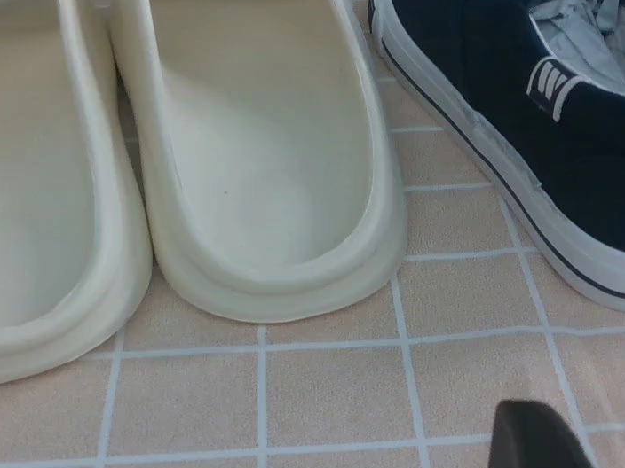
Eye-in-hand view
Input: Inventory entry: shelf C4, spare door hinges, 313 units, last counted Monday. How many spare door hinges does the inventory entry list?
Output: It lists 313 units.
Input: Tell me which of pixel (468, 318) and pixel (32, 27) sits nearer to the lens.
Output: pixel (468, 318)
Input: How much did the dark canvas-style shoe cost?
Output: Can't tell from the photo.
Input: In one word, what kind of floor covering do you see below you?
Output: Tiles
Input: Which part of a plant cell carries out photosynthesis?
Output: The chloroplast.
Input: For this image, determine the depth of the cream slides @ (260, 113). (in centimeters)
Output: 39.1
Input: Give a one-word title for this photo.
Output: Footwear
